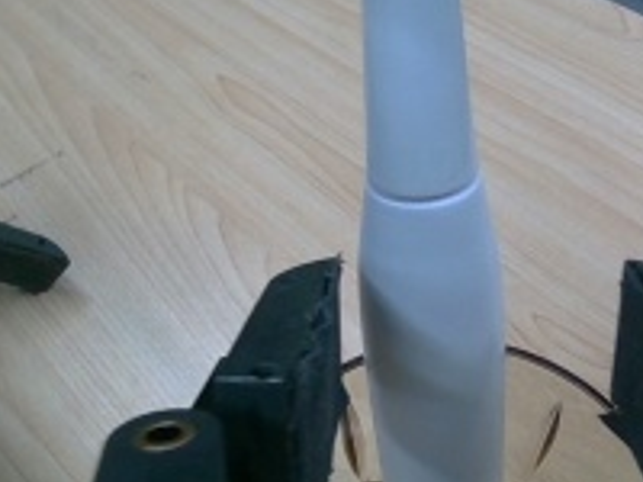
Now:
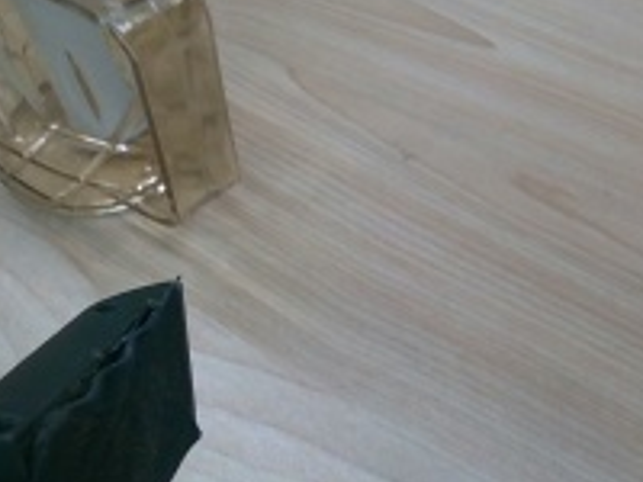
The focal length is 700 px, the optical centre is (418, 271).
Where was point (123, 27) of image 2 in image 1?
out of view
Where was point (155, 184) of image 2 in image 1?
out of view
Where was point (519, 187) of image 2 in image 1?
out of view
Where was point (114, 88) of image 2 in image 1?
out of view
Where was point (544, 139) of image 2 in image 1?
out of view
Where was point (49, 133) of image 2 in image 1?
out of view
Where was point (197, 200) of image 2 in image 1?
out of view
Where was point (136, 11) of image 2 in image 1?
out of view
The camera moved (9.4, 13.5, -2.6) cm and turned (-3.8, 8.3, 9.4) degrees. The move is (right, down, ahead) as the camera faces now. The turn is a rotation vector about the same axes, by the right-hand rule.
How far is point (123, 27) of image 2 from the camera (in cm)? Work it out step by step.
In image 1: out of view, so can't triangulate
Depth by eye ≈ 13.6 cm
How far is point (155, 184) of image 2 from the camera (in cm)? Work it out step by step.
In image 1: out of view, so can't triangulate
Depth by eye ≈ 20.9 cm
